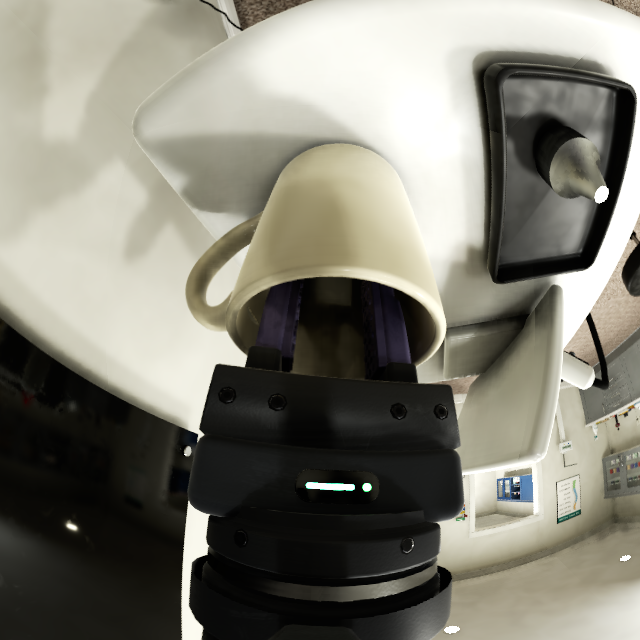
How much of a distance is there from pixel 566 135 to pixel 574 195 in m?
0.04

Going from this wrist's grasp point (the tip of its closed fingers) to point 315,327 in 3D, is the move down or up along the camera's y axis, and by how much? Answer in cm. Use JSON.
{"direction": "down", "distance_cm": 2.8}

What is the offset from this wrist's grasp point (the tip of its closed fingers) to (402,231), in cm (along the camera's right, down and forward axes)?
(2.0, -0.5, -4.6)

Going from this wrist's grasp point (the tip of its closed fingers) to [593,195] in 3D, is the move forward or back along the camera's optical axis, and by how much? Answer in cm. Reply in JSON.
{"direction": "back", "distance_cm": 5.4}

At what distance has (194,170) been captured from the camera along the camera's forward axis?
5.24 inches

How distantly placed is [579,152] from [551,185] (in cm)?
2.7

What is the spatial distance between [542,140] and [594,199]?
0.139 feet

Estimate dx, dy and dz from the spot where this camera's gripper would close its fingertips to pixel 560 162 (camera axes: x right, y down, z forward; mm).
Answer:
(114, -55, -45)

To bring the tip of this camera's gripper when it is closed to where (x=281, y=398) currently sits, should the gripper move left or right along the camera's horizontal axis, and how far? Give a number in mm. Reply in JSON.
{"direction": "left", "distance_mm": 16}

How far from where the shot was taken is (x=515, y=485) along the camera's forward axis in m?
4.95

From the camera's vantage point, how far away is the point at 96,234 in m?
0.28

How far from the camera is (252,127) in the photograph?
4.45 inches

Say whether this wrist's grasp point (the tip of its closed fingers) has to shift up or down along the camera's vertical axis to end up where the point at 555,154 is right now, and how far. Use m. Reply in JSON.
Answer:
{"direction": "up", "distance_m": 0.059}

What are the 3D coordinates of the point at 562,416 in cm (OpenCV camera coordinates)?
(385.2, 153.3, 294.5)

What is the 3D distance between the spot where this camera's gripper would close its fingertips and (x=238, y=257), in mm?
99

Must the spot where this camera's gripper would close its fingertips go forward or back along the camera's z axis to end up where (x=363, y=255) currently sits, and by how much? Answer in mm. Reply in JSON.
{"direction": "back", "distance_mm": 60}

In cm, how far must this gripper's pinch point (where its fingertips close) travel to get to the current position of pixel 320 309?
2.9

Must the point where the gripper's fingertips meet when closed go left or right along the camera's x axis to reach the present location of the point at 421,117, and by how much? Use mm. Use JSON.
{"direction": "right", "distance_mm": 43}

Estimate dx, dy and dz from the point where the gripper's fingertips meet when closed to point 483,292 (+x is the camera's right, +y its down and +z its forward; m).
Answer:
(0.135, 0.000, 0.079)

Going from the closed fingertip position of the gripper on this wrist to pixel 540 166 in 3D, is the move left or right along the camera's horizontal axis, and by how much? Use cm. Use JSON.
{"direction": "right", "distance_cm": 11.4}
